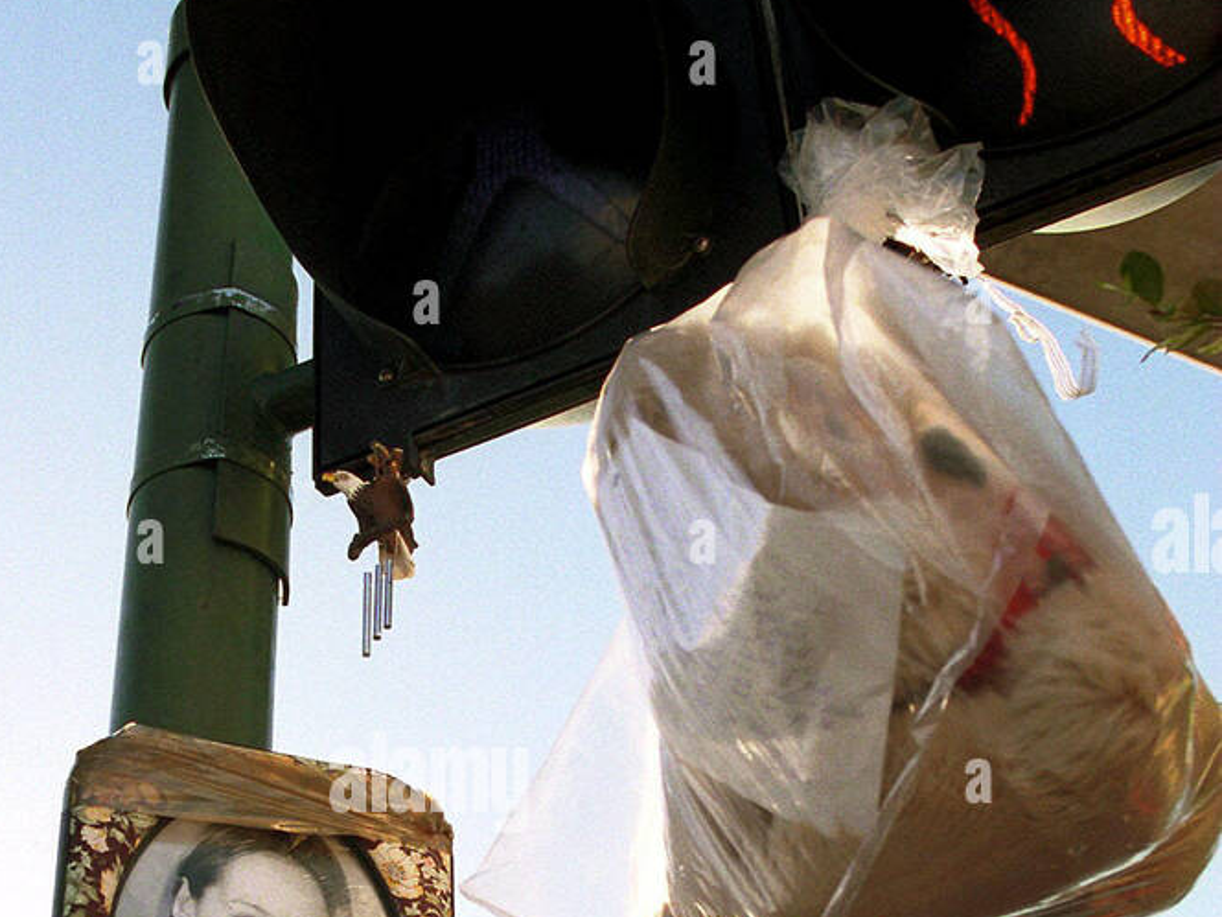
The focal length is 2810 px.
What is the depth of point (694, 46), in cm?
146.3
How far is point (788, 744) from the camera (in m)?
1.160
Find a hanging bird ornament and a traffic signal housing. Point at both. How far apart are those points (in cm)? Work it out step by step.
Hanging bird ornament: at (381, 533), depth ~ 157.8 cm
Traffic signal housing: at (473, 96), depth ~ 151.0 cm
Offset in the image plane ~ 23.1 cm
Depth offset = 157.8 - 151.0 = 6.8 cm
Total distance = sqrt(offset in the image plane**2 + depth offset**2) = sqrt(23.1**2 + 6.8**2) = 24.1 cm
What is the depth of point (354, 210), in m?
1.542
